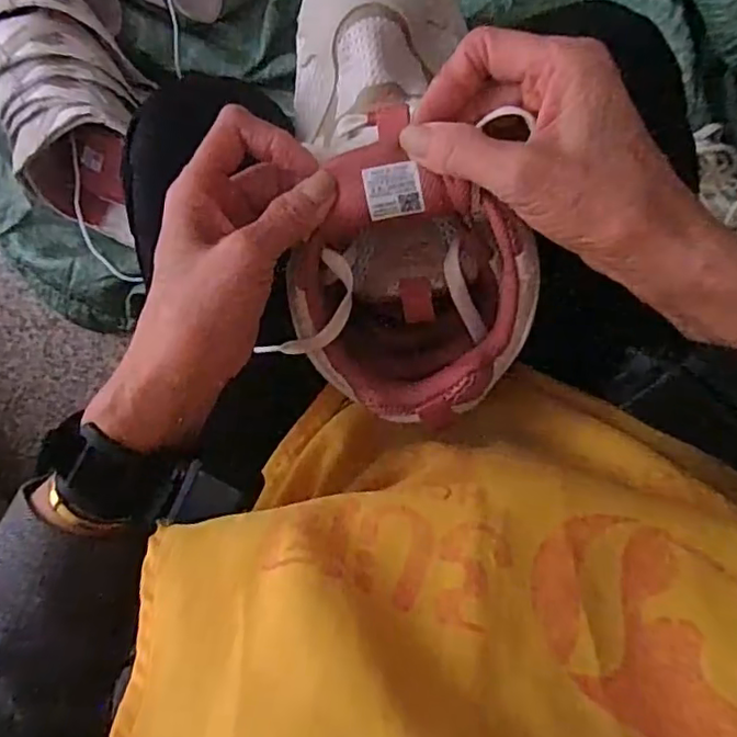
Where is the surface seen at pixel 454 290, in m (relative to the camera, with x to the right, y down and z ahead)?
(0.043, -0.042, 0.327)

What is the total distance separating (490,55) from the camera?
0.260m

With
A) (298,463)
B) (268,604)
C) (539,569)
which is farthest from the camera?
(298,463)

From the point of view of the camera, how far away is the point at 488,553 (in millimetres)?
248

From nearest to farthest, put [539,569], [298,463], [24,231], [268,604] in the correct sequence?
[268,604] → [539,569] → [298,463] → [24,231]

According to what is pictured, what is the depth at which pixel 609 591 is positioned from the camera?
0.248 metres

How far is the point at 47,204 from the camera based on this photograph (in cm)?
67.2

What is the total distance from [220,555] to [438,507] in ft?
0.280

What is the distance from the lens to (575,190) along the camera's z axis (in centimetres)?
24.3

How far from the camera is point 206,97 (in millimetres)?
687

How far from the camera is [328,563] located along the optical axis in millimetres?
235

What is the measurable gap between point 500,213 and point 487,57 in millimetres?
67

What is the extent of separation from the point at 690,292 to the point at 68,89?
60.5 cm

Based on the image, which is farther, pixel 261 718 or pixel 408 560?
pixel 408 560

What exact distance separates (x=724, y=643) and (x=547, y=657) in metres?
0.058

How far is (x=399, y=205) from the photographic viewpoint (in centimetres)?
28.2

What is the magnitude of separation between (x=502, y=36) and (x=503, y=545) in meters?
0.203

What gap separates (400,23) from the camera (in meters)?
0.314

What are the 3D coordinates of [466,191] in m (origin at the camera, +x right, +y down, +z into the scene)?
(0.043, -0.080, 0.280)

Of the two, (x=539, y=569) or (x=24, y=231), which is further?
(x=24, y=231)

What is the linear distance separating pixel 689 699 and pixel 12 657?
0.251m

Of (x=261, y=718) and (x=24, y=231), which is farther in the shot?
(x=24, y=231)

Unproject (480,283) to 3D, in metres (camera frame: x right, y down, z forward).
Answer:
(0.058, -0.046, 0.336)
